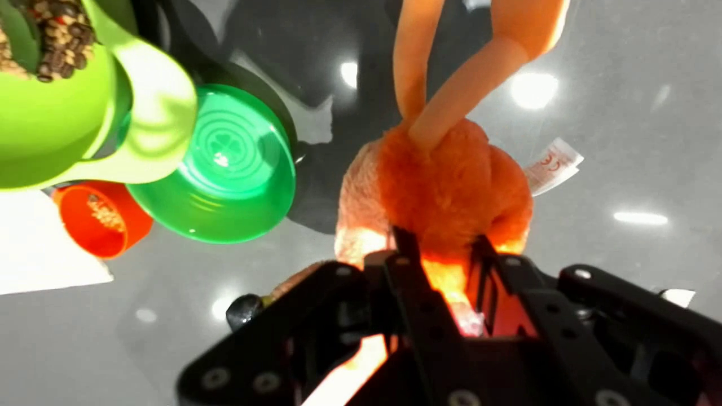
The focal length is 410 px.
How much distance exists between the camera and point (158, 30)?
279 millimetres

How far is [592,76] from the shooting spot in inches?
11.42

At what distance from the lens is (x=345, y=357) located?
0.391 ft

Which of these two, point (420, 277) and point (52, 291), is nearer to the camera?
point (420, 277)

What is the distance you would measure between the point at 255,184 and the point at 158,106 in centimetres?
12.3

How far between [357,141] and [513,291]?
0.226 meters

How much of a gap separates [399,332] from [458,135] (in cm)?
8.2

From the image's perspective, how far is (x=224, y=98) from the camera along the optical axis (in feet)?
0.950

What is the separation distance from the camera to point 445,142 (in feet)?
0.501

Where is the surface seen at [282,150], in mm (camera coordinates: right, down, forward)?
(-60, -40, 314)

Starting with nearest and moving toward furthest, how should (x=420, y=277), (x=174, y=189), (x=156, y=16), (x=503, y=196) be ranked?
(x=420, y=277) < (x=503, y=196) < (x=156, y=16) < (x=174, y=189)

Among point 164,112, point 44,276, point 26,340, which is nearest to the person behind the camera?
point 164,112

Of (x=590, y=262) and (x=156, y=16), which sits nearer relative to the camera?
(x=156, y=16)

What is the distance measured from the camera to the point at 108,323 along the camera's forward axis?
1.475 feet

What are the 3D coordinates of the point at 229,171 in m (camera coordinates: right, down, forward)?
(-0.106, -0.026, 0.332)

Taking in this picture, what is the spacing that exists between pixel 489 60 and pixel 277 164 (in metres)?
0.215

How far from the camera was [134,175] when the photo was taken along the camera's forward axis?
0.808ft

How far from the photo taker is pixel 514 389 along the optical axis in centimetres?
8.2

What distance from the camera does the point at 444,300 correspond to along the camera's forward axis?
0.328 feet

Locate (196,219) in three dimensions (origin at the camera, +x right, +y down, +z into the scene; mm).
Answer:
(-132, 13, 329)

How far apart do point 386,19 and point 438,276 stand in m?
0.192

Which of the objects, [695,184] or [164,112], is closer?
[164,112]

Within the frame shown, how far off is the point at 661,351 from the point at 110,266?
0.437 m
